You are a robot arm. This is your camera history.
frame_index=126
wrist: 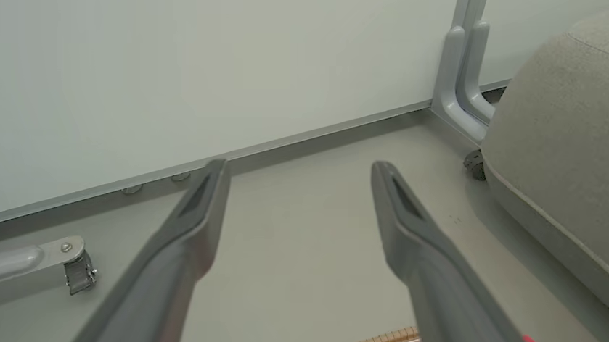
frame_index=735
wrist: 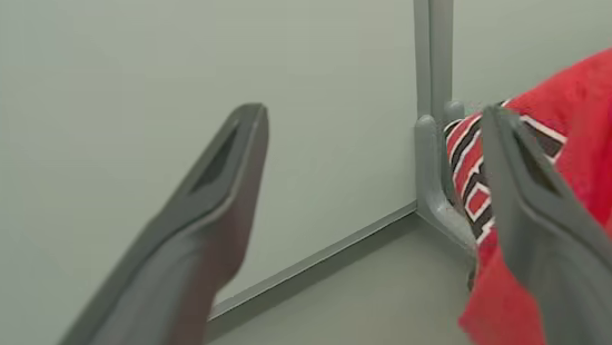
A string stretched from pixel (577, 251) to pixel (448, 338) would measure 0.758 m.
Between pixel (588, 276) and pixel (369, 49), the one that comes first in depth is pixel (588, 276).
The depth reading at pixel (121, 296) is 0.072 m.
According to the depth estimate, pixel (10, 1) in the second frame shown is 0.504 m from the camera.
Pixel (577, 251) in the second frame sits 0.078 m from the camera.
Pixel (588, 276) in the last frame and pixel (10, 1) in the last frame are 0.557 m apart.
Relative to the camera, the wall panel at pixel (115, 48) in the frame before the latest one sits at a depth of 0.464 m.
